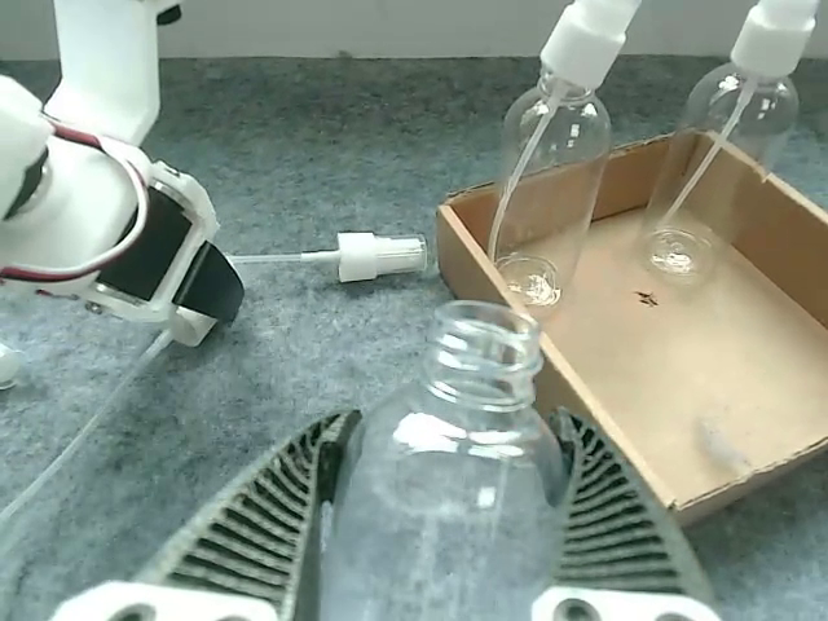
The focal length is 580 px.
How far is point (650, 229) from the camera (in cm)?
28.5
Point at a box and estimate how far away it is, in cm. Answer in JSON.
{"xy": [705, 382], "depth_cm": 24.8}
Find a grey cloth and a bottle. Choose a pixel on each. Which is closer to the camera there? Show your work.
Grey cloth: at (305, 152), depth ≈ 35.2 cm
Bottle: at (453, 484), depth ≈ 9.8 cm
Depths: 9.8 < 35.2
Closer: bottle
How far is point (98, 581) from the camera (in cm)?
19.2
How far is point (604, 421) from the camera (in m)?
0.188
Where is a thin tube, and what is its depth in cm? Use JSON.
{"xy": [562, 87], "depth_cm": 19.9}
